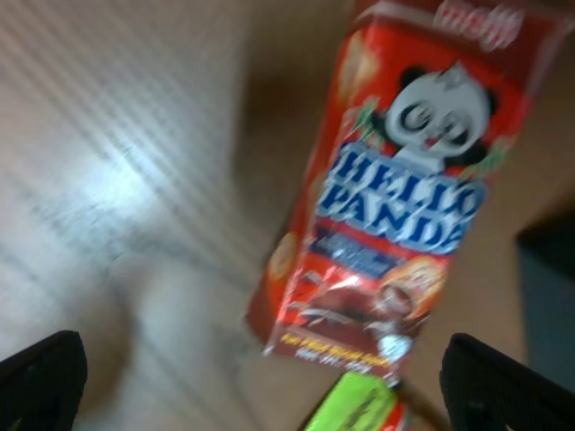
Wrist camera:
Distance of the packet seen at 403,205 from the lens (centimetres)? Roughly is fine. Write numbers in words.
Thirteen centimetres
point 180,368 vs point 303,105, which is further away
Point 180,368
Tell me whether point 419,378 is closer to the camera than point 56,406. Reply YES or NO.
NO
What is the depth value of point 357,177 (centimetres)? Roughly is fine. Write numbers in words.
Thirteen centimetres
